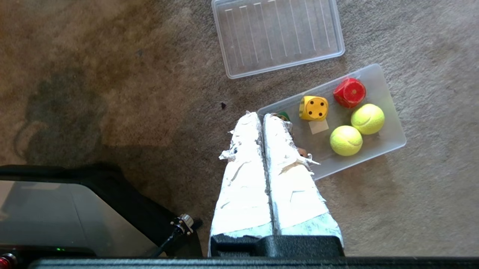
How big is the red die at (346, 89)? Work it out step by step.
Physical size ≈ 5.8 cm
Opposite edges: (340, 83), (359, 102)
Apparent size = √((359 - 340)² + (102 - 83)²) = 27 px
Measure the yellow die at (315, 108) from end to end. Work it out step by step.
Physical size ≈ 5.9 cm
Opposite edges: (299, 107), (328, 109)
Apparent size = √((328 - 299)² + (109 - 107)²) = 29 px
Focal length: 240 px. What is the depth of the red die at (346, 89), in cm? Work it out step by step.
Distance from the camera = focal length × physical size / apparent size = 240 × 5.8 / 27 = 51.6 cm
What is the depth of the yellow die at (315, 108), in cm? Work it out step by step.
Distance from the camera = focal length × physical size / apparent size = 240 × 5.9 / 29 = 48.8 cm
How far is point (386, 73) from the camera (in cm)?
54.4
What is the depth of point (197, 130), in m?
0.579
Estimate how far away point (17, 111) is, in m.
0.583
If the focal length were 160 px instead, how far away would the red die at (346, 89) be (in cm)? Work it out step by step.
Distance from the camera = focal length × physical size / apparent size = 160 × 5.8 / 27 = 34.4 cm
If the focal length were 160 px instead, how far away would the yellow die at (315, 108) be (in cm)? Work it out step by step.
Distance from the camera = focal length × physical size / apparent size = 160 × 5.9 / 29 = 32.6 cm
